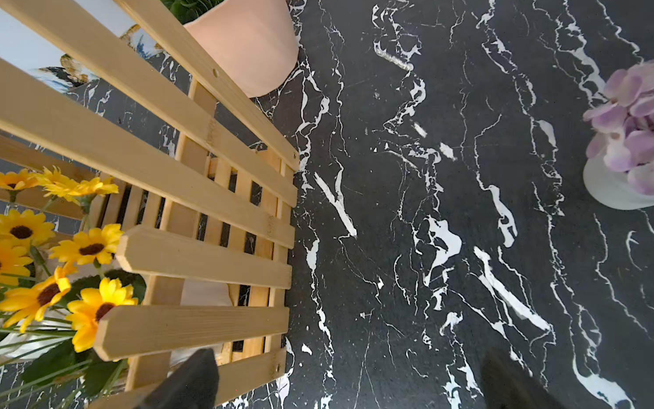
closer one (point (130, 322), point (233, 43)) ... Point (130, 322)
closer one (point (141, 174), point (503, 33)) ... Point (141, 174)
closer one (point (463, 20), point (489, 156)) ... Point (489, 156)
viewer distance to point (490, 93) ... 275 mm
